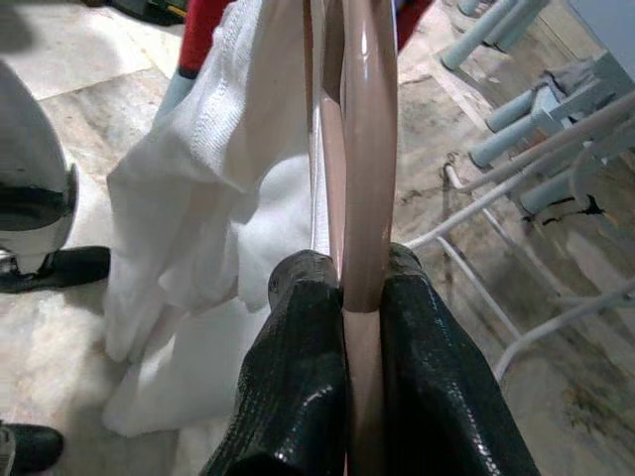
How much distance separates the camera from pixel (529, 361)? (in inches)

Around 42.0 inches.

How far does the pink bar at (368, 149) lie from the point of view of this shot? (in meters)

It's 0.064 meters away.

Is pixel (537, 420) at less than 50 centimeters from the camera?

No

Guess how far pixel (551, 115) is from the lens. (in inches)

Around 44.2 inches.

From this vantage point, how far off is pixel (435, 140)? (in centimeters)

126.1 centimeters from the camera.

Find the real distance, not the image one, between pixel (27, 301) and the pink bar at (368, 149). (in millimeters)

About 789 millimeters, straight-line.

